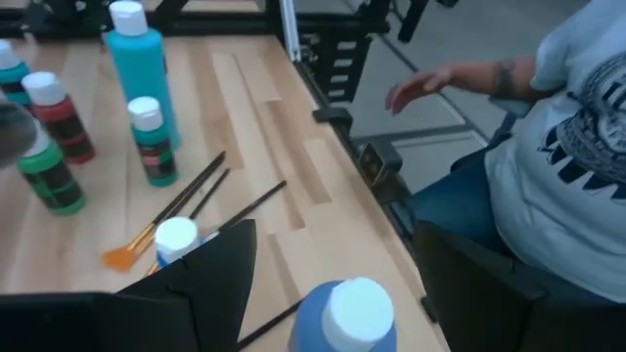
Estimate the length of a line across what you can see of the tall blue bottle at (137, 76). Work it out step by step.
Actual size ≈ 4.4 cm
Opposite edges: (122, 82), (164, 68)
Size in pixels = √((164 - 122)² + (82 - 68)²) = 44 px
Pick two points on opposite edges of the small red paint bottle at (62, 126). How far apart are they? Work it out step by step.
Actual size ≈ 10.1 cm
Opposite edges: (35, 72), (80, 162)
Size in pixels = √((80 - 35)² + (162 - 72)²) = 101 px
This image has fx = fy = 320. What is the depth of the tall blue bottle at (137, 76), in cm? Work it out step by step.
Distance from the camera = focal length × actual size / size in pixels = 320 × 4.4 / 44 = 32.0 cm
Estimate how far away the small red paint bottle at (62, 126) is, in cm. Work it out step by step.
Distance from the camera = focal length × actual size / size in pixels = 320 × 10.1 / 101 = 32.0 cm
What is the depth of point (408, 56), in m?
2.587
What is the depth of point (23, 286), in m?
0.267
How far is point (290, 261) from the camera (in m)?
0.320
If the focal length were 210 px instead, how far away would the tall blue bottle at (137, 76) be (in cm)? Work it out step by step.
Distance from the camera = focal length × actual size / size in pixels = 210 × 4.4 / 44 = 21.0 cm
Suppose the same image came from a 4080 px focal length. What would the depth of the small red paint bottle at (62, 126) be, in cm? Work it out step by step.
Distance from the camera = focal length × actual size / size in pixels = 4080 × 10.1 / 101 = 408.0 cm
